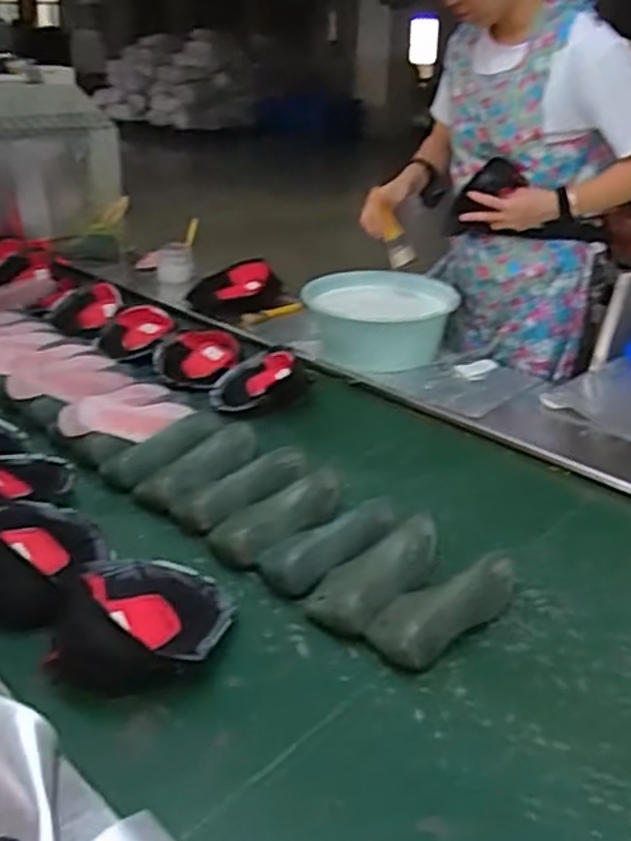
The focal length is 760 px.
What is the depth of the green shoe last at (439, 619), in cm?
85.0
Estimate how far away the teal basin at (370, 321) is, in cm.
155.2
